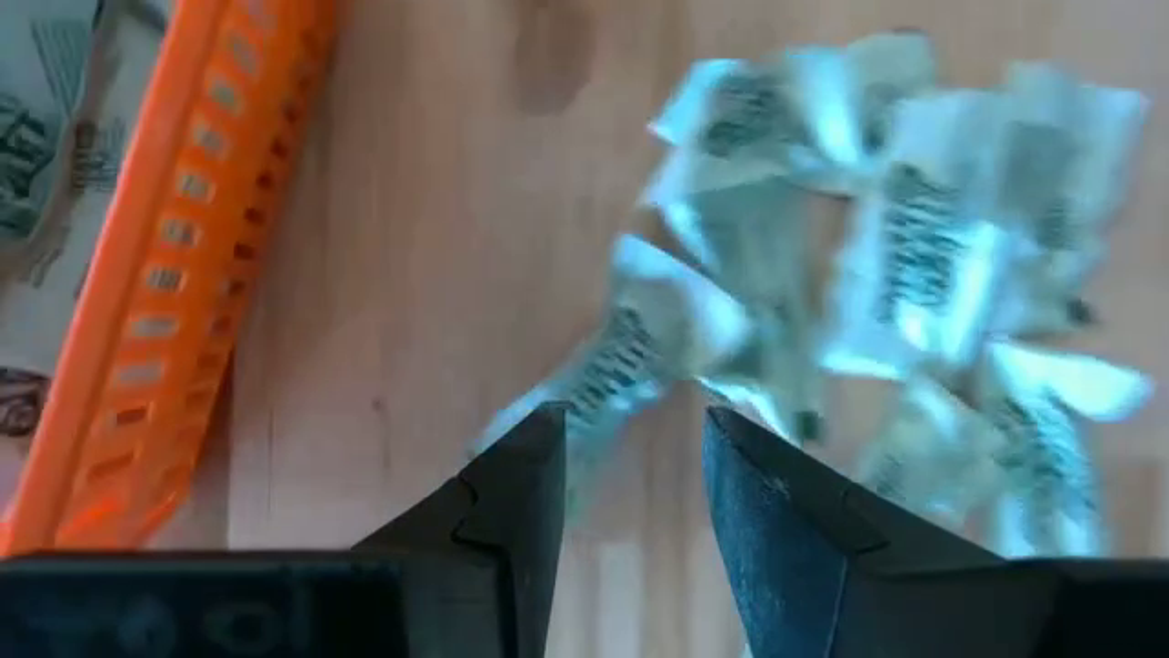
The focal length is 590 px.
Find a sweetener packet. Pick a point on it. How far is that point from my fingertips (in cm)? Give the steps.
Where the fingertips would meet: at (643, 438), depth ≈ 11.0 cm
Sweetener packet: at (1073, 119), depth ≈ 13.3 cm
Ahead = object depth - fingertip depth = 13.3 - 11.0 = 2.3 cm
Right of the fingertips ≈ 10.0 cm
Down from the fingertips ≈ -6.8 cm
Distance = √(ahead² + right² + down²) = √(2.3² + 10.0² + (-6.8)²) = 12.3 cm
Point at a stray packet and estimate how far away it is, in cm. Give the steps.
Location: (919, 262)
Edges: (888, 377), (967, 89)
Apparent span = √((967 - 888)² + (377 - 89)²) = 299 px
Actual span ≈ 6.3 cm
Depth = focal length × actual span / apparent span = 590 × 6.3 / 299 = 12.4 cm
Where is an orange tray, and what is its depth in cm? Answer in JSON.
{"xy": [103, 490], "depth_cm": 8.3}
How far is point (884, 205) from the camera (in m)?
0.125
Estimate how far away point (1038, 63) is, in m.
0.137
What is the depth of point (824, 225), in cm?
13.1
